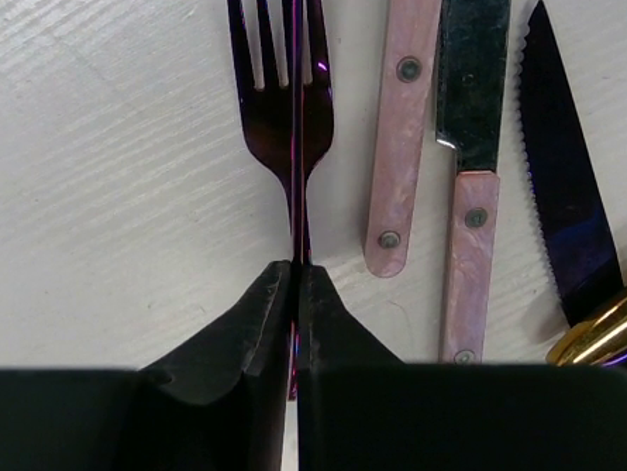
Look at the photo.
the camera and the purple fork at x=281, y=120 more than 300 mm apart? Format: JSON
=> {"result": false}
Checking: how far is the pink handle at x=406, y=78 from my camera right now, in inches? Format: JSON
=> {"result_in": 5.1}
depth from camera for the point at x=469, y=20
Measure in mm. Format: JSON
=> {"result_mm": 128}
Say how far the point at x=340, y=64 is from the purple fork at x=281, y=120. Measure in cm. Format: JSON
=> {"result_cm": 2.0}
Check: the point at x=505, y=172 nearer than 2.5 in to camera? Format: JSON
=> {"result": false}
